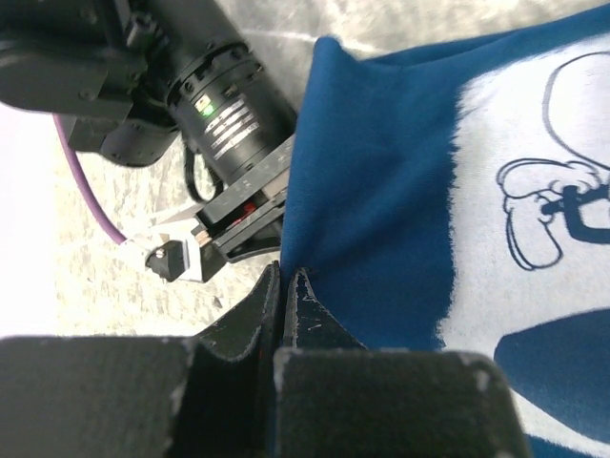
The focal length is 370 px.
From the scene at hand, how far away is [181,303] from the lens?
33.6cm

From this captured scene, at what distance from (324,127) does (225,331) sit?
108mm

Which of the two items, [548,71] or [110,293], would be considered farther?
[110,293]

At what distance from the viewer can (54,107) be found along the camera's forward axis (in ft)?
0.494

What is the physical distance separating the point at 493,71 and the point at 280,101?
110 millimetres

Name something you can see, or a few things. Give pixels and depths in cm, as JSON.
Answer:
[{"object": "blue t-shirt", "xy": [381, 172], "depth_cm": 18.7}]

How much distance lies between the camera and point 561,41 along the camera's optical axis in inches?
6.83

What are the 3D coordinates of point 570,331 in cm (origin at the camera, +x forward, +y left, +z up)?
(17.0, -12.3, -4.6)

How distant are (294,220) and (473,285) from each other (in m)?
0.103

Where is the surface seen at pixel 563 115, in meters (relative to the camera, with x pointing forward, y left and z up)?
(0.174, -0.123, 0.055)

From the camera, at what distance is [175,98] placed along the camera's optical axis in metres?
0.190

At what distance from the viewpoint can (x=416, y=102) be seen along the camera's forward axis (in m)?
0.200

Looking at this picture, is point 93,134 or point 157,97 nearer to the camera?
point 157,97

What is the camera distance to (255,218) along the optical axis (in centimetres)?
19.7

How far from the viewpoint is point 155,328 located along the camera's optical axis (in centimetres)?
35.7

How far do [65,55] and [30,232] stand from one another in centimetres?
39.3

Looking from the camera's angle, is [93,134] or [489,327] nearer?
[489,327]

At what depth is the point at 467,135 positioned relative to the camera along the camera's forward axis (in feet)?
0.635
